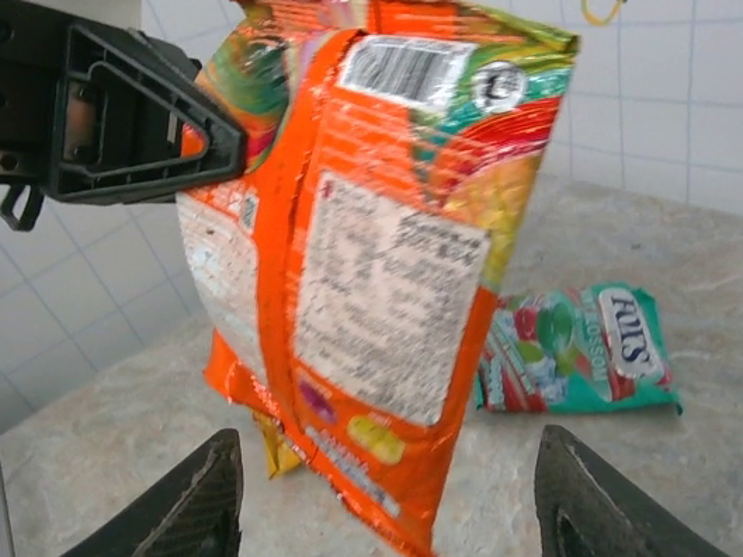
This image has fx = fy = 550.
First claim: the orange snack packet @ (374, 271) is nearer the camera than the teal packet @ (584, 347). Second claim: the teal packet @ (584, 347) is nearer the camera than the orange snack packet @ (374, 271). Which is false, the second claim or the first claim?
Answer:
the second claim
Of the orange snack packet @ (374, 271) and the teal packet @ (584, 347), is the orange snack packet @ (374, 271) the one that isn't nearer the camera?
Answer:
no
To decrease the gap between the orange snack packet @ (374, 271) and the teal packet @ (584, 347) by moving only the orange snack packet @ (374, 271), do I sweep it left or right in the image?
Answer:
right
To put a marker next to the teal packet @ (584, 347) on the side farthest from the orange snack packet @ (374, 271), should it go on the right or left of the teal packet @ (584, 347) in the photo?
Answer:
right
